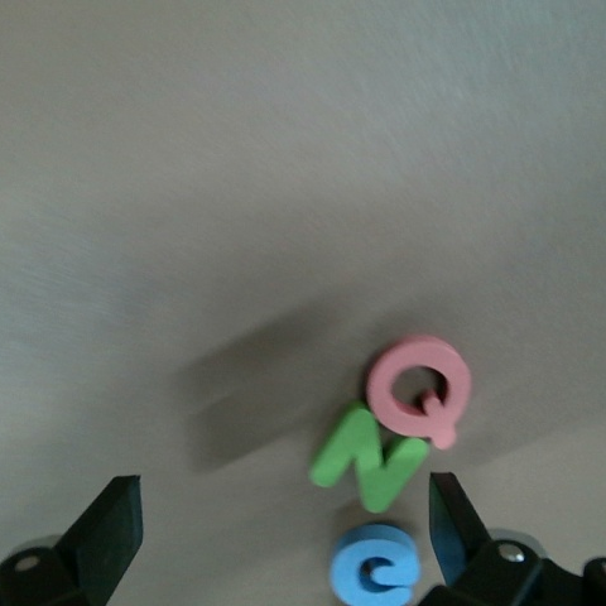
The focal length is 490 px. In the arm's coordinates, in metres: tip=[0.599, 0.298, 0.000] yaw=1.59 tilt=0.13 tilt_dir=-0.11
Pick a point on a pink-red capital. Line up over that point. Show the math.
Pink-red capital: at (418, 384)
Where the gripper would land: (287, 466)
Error right in the image ≈ 0.046 m
Error up in the image ≈ 0.031 m
Image right, in the arm's axes = (cos(yaw), sin(yaw)) = (cos(1.59), sin(1.59)) = (-0.019, 1.000)
Image up, in the arm's axes = (-sin(yaw), cos(yaw)) = (-1.000, -0.019)
Move = error right × image right + error up × image up = 0.046 × (-0.019, 1.000) + 0.031 × (-1.000, -0.019) = (-0.032, 0.045) m
New position = tip + move = (0.599, 0.298) + (-0.032, 0.045) = (0.567, 0.343) m
Distance to move = √((-0.032)² + 0.045²) = 0.055 m
Already lined up (within 0.02 m)? 0.055 ≥ 0.02, so no
